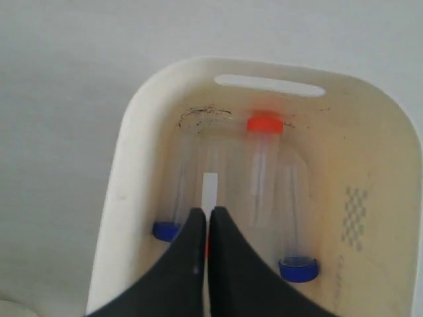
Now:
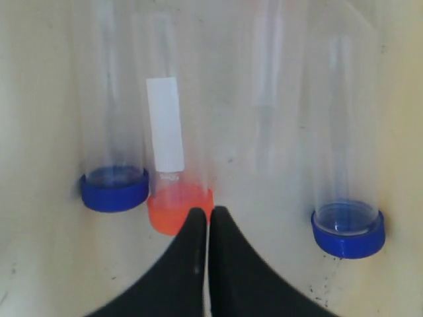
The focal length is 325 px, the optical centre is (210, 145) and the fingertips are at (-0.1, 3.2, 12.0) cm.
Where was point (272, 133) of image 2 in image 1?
[259, 209]
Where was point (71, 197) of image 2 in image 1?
[148, 230]
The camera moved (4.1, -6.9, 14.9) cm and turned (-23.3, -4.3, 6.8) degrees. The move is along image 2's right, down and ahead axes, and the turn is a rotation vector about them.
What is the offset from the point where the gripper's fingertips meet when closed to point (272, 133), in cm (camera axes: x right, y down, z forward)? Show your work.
Match in image 1: (259, 209)
Lens distortion: small
With the camera's turn undone = (259, 209) rotated by (23.3, 4.3, -6.8) degrees = (284, 67)
Shift in y = 67 - 133 = -66 px
Pixels from centre = 67 - 145 = -78 px
Depth = (focal length × move down - pixels from centre × move ahead) / shift = (325 × (-6.9) - (-78) × 14.9) / (-66) = (-2242.5 - (-1162.2)) / (-66) = -1080.3 / (-66) = 16.4 cm
Right of the camera = (x - centre x) × depth / focal length = (272 - 210) × 16.4 / 325 = 3.1 cm
Down from the camera = (y - centre y) × depth / focal length = (133 - 145) × 16.4 / 325 = -0.6 cm
Offset = (right, down, depth) - fingertips = (3.1, -0.6, 16.4) - (-0.1, 3.2, 12.0) = (3.2, -3.8, 4.4) cm
Between the fingers? no
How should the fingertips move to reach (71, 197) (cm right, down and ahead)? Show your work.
Match in image 1: (148, 230)
Lens distortion: small
With the camera's turn undone = (148, 230) rotated by (23.3, 4.3, -6.8) degrees = (177, 101)
Shift in x = 177 - 71 = 106 px
Pixels from centre = 177 - 210 = -33 px
Depth = (focal length × move right - pixels from centre × move ahead) / shift = (325 × 4.1 - (-33) × 14.9) / 106 = (1332.5 - (-491.7)) / 106 = 1824.2 / 106 = 17.2 cm
Right of the camera = (x - centre x) × depth / focal length = (71 - 210) × 17.2 / 325 = -7.4 cm
Down from the camera = (y - centre y) × depth / focal length = (197 - 145) × 17.2 / 325 = 2.8 cm
Offset = (right, down, depth) - fingertips = (-7.4, 2.8, 17.2) - (-0.1, 3.2, 12.0) = (-7.3, -0.4, 5.2) cm
Between the fingers? no
